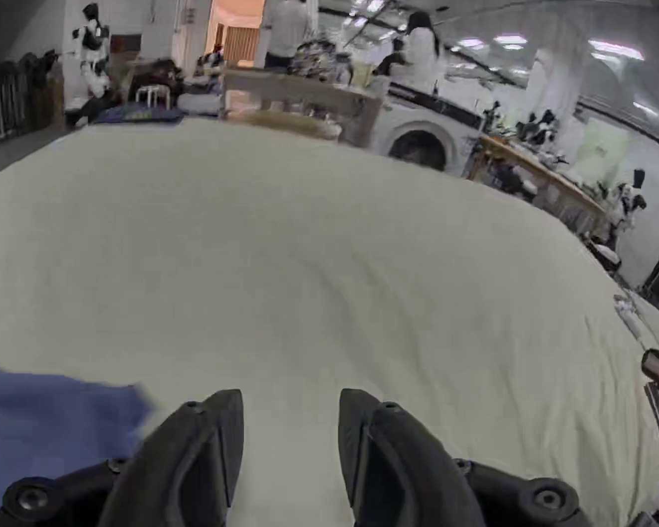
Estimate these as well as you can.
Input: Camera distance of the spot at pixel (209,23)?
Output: 415.5 centimeters
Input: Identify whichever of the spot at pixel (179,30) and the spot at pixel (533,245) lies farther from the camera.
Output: The spot at pixel (179,30)
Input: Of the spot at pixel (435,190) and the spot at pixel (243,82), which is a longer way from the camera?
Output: The spot at pixel (243,82)
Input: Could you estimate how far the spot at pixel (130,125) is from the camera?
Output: 62.0 centimeters
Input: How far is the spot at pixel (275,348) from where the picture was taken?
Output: 24.7 centimeters
